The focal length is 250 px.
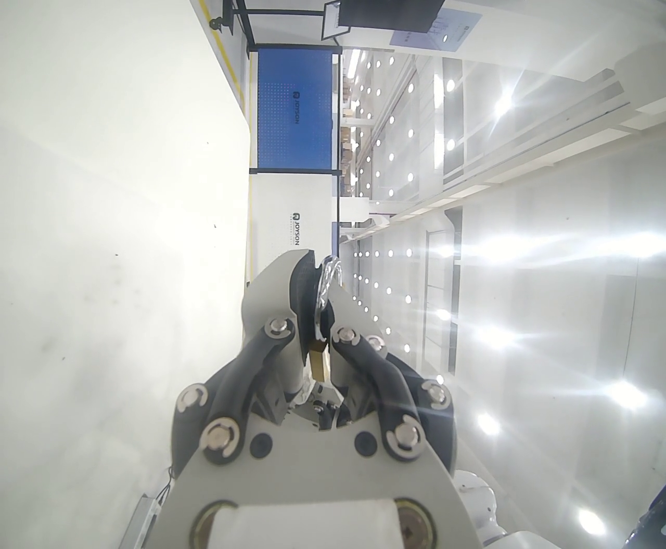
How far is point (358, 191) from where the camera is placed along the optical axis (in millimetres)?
6778

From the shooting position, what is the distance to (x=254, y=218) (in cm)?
283.9

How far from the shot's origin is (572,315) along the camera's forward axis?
9.961 ft

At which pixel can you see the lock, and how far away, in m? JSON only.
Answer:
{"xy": [318, 365], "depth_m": 0.119}

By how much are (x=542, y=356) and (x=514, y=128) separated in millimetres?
3220

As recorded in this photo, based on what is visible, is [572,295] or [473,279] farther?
[473,279]

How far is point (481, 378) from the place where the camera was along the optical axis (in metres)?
4.255

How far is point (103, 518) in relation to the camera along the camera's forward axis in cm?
18.5

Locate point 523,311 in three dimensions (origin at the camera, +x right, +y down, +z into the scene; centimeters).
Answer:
(301.1, 54.7, 362.1)

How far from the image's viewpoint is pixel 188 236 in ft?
1.109

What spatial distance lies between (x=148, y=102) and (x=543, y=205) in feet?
14.947

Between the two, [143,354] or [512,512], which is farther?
[512,512]

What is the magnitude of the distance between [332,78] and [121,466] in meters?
3.501

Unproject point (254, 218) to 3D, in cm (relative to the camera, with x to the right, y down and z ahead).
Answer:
(-77.9, -64.4, 283.9)

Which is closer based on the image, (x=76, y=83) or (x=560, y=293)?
(x=76, y=83)

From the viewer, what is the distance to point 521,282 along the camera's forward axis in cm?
365.3

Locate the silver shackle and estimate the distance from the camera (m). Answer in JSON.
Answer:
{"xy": [330, 272], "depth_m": 0.124}

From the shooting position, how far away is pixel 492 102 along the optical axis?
3.457 m

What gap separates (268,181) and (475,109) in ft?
11.504
